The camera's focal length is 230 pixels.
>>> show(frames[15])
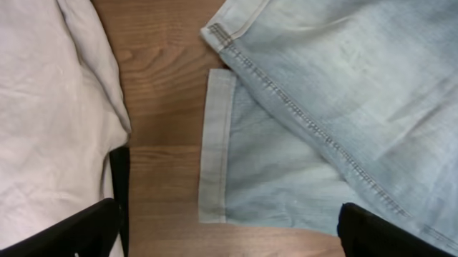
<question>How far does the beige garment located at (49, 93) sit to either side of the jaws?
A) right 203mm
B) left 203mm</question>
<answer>B</answer>
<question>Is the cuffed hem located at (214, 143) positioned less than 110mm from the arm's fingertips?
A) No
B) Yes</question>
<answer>A</answer>
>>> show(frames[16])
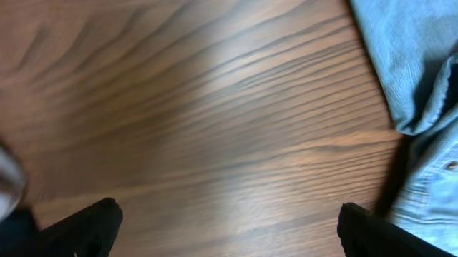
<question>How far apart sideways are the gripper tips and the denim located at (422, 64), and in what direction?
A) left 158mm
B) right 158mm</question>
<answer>B</answer>
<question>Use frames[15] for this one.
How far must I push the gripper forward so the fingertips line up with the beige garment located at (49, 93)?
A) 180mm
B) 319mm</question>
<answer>A</answer>
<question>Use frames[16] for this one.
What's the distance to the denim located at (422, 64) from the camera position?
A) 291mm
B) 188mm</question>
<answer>B</answer>
